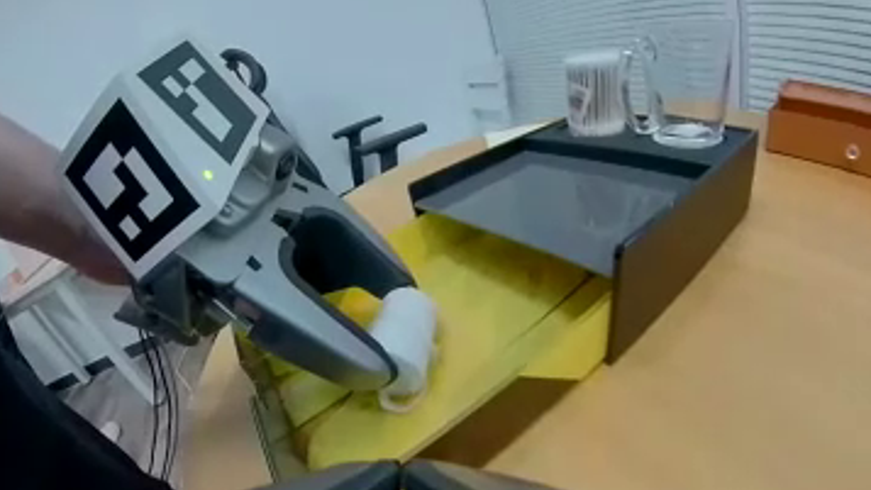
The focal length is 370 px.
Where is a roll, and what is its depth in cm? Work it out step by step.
Position in the image: (403, 325)
Edge pixels: (403, 288), (403, 410)
Size in the image = 410 - 288 = 122 px
Real size ≈ 7.6 cm
Distance = focal length × real size / size in the image = 370 × 7.6 / 122 = 23.0 cm
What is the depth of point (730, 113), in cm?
52.0
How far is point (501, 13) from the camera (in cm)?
131.7
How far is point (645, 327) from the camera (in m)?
0.210
